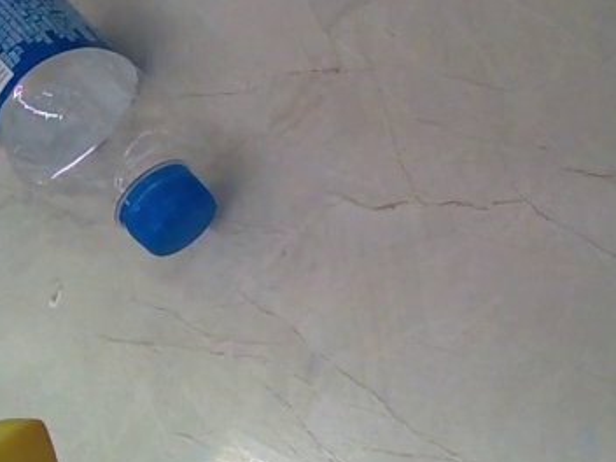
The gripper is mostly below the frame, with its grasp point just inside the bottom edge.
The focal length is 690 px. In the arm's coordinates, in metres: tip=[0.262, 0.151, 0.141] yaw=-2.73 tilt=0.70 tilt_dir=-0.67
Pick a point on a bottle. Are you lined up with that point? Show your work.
Bottle: at (18, 53)
Going straight down, the gripper lands at: (537, 364)
Error right in the picture ≈ -0.166 m
Error up in the picture ≈ 0.109 m
Picture right, in the arm's axes = (cos(yaw), sin(yaw)) = (cos(-2.73), sin(-2.73)) = (-0.916, -0.400)
Picture up, in the arm's axes = (-sin(yaw), cos(yaw)) = (0.400, -0.916)
Move = error right × picture right + error up × picture up = -0.166 × (-0.916, -0.400) + 0.109 × (0.400, -0.916) = (0.196, -0.033) m
Goal = tip + move = (0.262, 0.151) + (0.196, -0.033) = (0.458, 0.118) m
Length of the move = √(0.196² + (-0.033)²) = 0.199 m
Lined up (within 0.02 m)? 0.199 ≥ 0.02, so no
